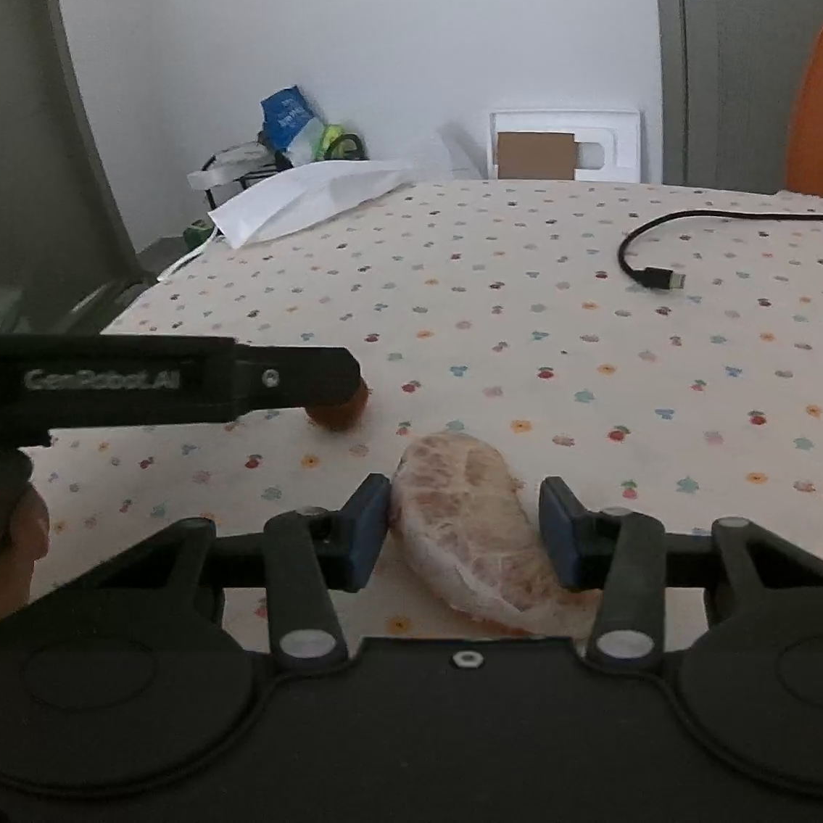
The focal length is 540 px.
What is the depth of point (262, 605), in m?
0.15
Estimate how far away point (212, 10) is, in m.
1.55
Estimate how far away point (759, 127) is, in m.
1.26
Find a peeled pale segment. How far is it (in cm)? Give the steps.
Position in the image: (462, 530)
Edges: (429, 587), (528, 519)
Span in pixels = √((528 - 429)² + (587 - 519)²) = 120 px
Real span ≈ 2.7 cm
Distance = focal length × real span / span in pixels = 540 × 2.7 / 120 = 12.2 cm
